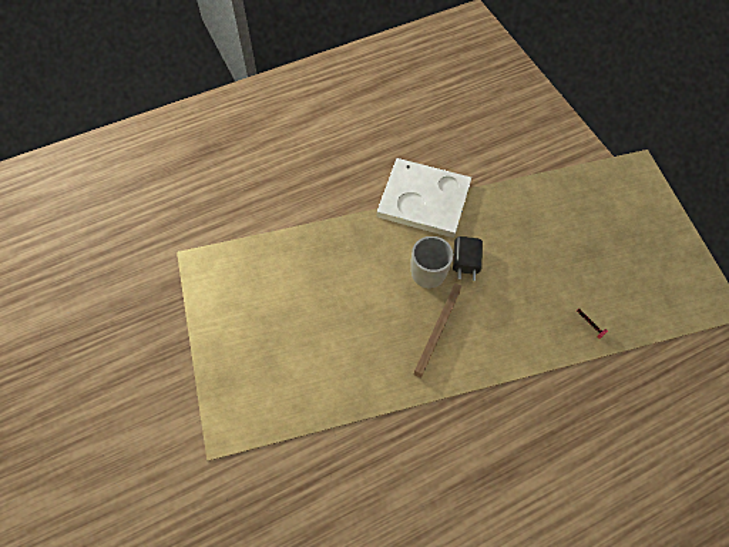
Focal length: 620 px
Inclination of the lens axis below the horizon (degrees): 62 degrees
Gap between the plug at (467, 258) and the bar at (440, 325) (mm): 8 mm
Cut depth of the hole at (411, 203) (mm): 4 mm
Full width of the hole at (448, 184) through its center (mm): 30 mm
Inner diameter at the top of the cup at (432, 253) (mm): 46 mm
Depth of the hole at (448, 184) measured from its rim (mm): 5 mm
